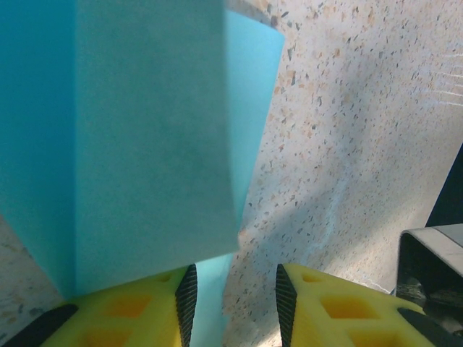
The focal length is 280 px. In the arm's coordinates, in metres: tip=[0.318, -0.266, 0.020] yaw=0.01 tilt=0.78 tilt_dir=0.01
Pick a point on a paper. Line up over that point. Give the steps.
Paper: at (255, 45)
Where the gripper would land: (216, 261)
Offset right in the image ~ 0.016 m
Offset up in the image ~ 0.069 m
Image right, in the arm's axes = (cos(yaw), sin(yaw)) = (cos(0.01), sin(0.01)) = (1.000, 0.010)
Image up, in the arm's axes = (-sin(yaw), cos(yaw)) = (-0.010, 1.000)
Move = offset right * image right + offset up * image up = 0.016 * (1.000, 0.010) + 0.069 * (-0.010, 1.000) = (0.015, 0.069) m
Goal = tip + move = (0.318, -0.266) + (0.015, 0.069) = (0.333, -0.197) m
Distance to move = sqrt(0.015**2 + 0.069**2) = 0.071 m
Lined up already (within 0.02 m)? 0.071 >= 0.02, so no
